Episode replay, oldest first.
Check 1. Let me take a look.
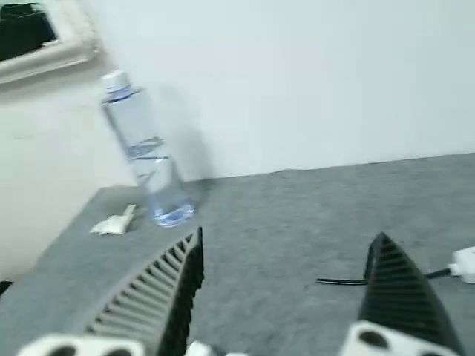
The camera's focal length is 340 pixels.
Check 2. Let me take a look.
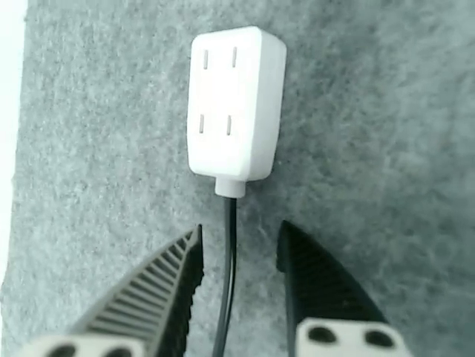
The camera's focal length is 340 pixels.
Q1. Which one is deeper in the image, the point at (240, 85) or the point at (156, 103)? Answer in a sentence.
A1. My answer is the point at (156, 103).

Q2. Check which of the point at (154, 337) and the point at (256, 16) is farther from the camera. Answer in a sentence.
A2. The point at (256, 16) lies farther out.

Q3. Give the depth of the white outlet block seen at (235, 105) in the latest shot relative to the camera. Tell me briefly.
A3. 11.9 cm from the camera.

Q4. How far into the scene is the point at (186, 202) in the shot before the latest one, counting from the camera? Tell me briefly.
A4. Somewhere near 54.5 cm.

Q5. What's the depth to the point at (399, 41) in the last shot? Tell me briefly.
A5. Estimated at 10.5 cm.

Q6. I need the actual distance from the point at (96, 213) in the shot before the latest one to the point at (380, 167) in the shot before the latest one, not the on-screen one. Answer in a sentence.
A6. My estimate is 48.6 cm.

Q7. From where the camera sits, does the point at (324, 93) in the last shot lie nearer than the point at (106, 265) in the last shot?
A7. yes

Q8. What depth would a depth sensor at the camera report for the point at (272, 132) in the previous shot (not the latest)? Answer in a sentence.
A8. I'd estimate 56.6 cm.

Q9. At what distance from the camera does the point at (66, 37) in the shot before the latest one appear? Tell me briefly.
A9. 52.0 cm from the camera.

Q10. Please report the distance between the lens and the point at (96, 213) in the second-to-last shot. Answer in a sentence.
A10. I'd say 61.1 cm.

